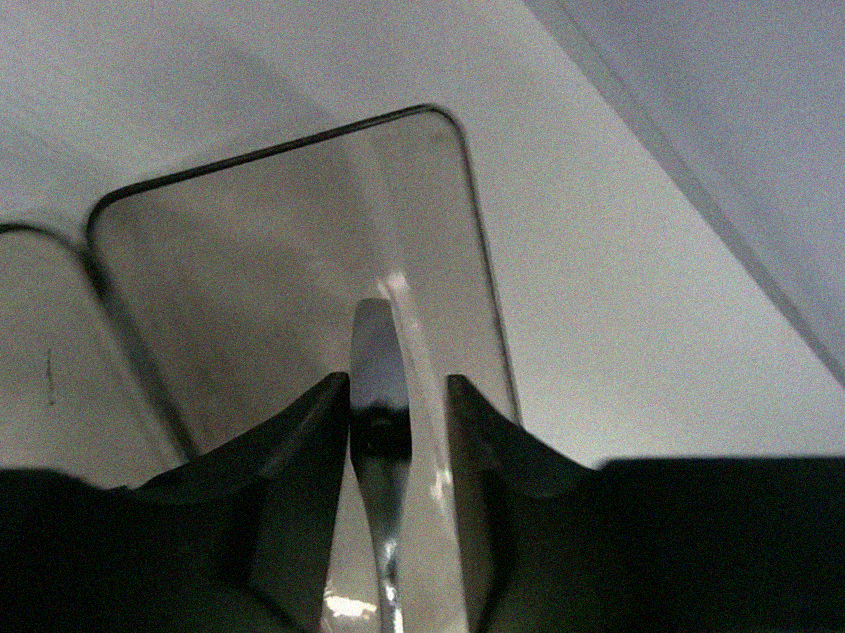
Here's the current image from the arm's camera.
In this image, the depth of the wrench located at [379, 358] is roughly 123 millimeters.
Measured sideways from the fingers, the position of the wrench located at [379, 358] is 3 millimeters left.
